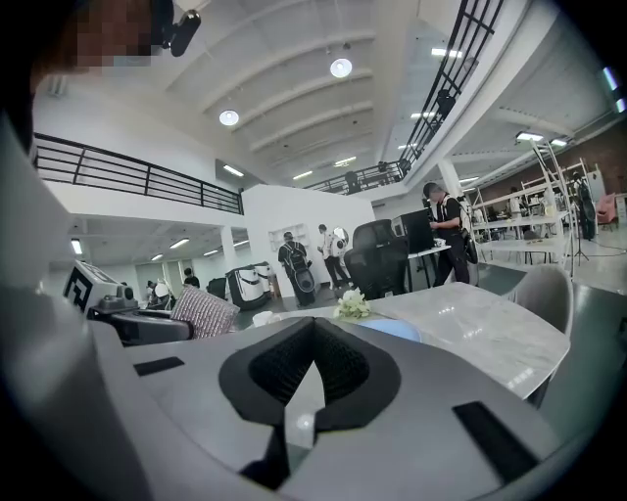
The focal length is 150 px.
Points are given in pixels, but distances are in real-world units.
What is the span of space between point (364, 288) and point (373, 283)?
0.248 ft

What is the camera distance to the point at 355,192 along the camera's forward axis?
16.857 feet

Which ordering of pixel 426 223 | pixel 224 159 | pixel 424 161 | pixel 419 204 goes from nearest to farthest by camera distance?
pixel 426 223, pixel 424 161, pixel 224 159, pixel 419 204

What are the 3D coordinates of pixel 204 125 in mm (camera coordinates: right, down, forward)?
(-3352, -3639, 3125)

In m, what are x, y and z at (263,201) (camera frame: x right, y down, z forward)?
(-1.645, -1.414, 4.473)

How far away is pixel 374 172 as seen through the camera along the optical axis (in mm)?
5033

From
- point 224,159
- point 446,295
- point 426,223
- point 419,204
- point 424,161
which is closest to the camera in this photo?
point 446,295

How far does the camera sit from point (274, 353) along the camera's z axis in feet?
0.205

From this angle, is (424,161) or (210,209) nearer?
(424,161)

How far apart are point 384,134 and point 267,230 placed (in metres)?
5.080

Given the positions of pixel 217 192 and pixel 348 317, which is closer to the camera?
pixel 348 317

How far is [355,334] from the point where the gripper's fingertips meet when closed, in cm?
4.3

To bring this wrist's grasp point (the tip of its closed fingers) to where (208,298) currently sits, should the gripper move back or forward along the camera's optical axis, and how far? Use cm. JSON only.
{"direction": "forward", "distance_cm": 5.1}

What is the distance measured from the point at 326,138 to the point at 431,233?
531.5 cm

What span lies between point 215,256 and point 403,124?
7.493 m

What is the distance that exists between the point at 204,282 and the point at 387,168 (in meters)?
7.897

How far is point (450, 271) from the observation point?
1533mm

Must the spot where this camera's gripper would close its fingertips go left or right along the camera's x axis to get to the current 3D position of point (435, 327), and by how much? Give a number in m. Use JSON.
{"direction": "right", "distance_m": 0.399}

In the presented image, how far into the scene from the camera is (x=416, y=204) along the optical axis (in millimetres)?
4660

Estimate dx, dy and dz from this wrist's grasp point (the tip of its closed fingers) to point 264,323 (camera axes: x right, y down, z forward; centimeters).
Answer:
(-23.5, 31.9, 53.3)

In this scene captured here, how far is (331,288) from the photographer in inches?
145.60

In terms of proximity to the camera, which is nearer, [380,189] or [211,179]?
[211,179]

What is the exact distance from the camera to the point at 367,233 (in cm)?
98.4

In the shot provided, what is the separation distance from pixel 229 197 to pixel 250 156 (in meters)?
2.052

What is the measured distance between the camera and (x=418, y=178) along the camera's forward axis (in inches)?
138.96

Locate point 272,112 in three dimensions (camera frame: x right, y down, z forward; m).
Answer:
(-1.344, -4.280, 3.706)

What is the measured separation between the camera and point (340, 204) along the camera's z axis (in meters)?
3.957
